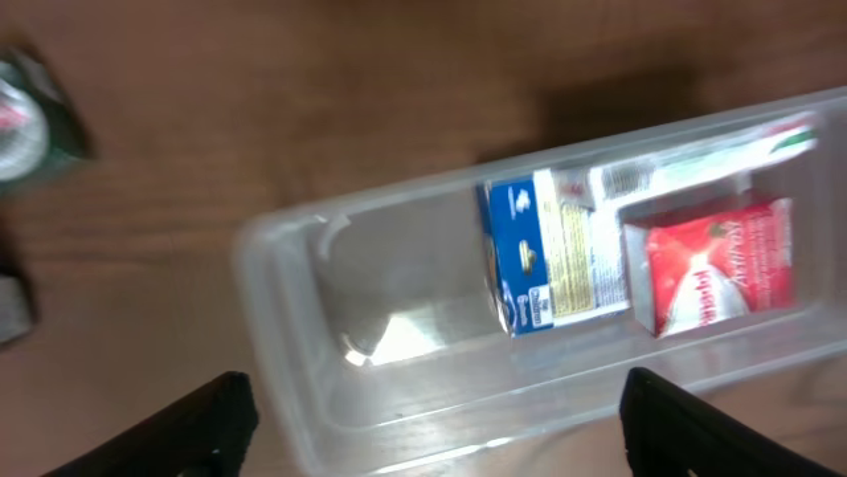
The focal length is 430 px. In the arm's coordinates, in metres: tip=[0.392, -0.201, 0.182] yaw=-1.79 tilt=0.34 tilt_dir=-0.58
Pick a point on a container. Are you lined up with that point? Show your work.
Container: at (285, 284)
Where the gripper would land: (390, 248)
Gap right in the image ≈ -0.070 m
Gap up in the image ≈ -0.023 m
Image right, in the arm's axes = (cos(yaw), sin(yaw)) = (cos(-1.79), sin(-1.79)) = (-0.217, -0.976)
Image up, in the arm's axes = (-sin(yaw), cos(yaw)) = (0.976, -0.217)
Move = gap right × image right + gap up × image up = -0.070 × (-0.217, -0.976) + (-0.023) × (0.976, -0.217) = (-0.007, 0.073) m
Target = tip + move = (0.392, -0.201) + (-0.007, 0.073) = (0.385, -0.128) m
Length of the move = √((-0.007)² + 0.073²) = 0.073 m
Lined up (within 0.02 m)? 0.073 ≥ 0.02, so no
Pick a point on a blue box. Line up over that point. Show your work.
Blue box: at (530, 259)
Where the gripper would land: (390, 248)
Gap right in the image ≈ 0.084 m
Gap up in the image ≈ -0.002 m
Image right, in the arm's axes = (cos(yaw), sin(yaw)) = (cos(-1.79), sin(-1.79)) = (-0.217, -0.976)
Image up, in the arm's axes = (-sin(yaw), cos(yaw)) = (0.976, -0.217)
Move = gap right × image right + gap up × image up = 0.084 × (-0.217, -0.976) + (-0.002) × (0.976, -0.217) = (-0.020, -0.082) m
Target = tip + move = (0.392, -0.201) + (-0.020, -0.082) = (0.372, -0.283) m
Length of the move = √((-0.020)² + (-0.082)²) = 0.084 m
Lined up before moving (within 0.02 m)? 0.084 ≥ 0.02, so no
